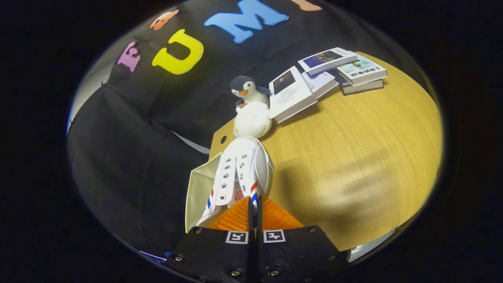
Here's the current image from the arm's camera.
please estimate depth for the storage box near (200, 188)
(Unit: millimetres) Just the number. 411
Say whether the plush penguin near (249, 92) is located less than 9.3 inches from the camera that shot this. No
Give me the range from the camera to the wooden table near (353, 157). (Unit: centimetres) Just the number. 24.0
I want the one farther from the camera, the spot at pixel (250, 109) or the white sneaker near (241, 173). spot at pixel (250, 109)
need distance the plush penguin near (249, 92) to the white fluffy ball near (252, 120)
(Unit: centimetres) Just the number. 15.0
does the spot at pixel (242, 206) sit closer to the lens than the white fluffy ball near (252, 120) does Yes
